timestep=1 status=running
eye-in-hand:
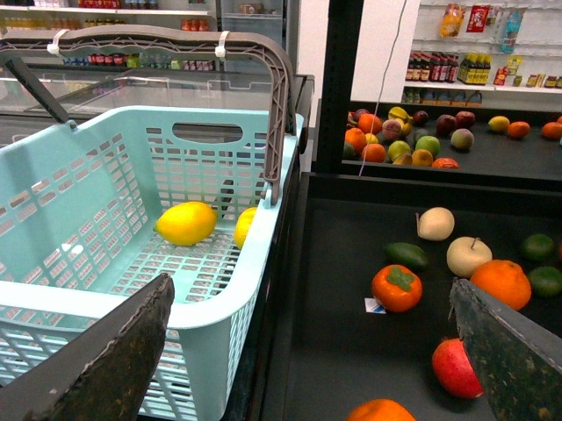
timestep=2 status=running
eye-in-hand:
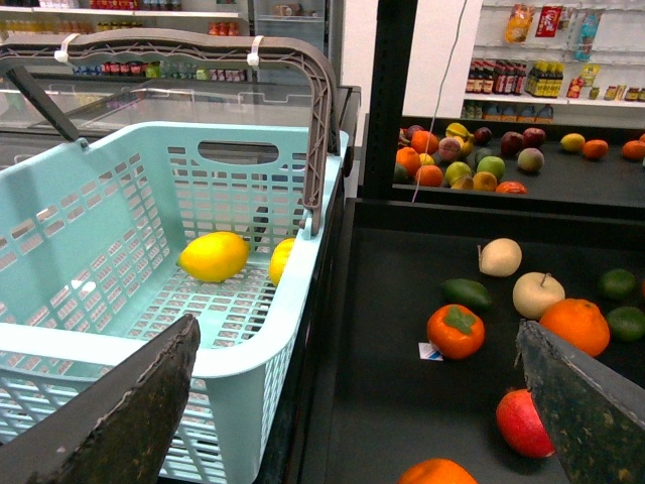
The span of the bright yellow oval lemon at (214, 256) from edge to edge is 7 centimetres.
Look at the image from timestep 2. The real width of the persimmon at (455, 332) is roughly 8 centimetres.
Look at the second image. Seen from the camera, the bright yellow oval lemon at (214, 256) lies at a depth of 50 centimetres.
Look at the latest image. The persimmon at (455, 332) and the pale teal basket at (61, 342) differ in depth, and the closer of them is the pale teal basket.
